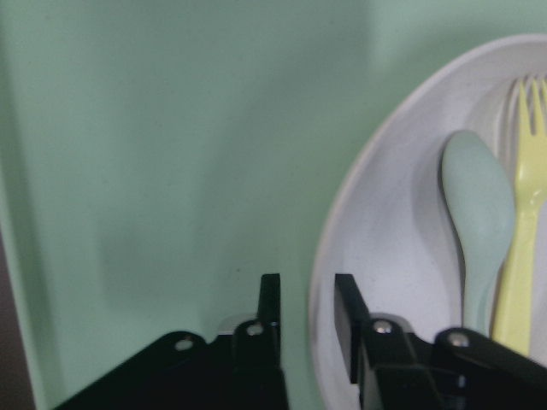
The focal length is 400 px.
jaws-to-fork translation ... Right: 106 mm; down: 34 mm; forward: 42 mm
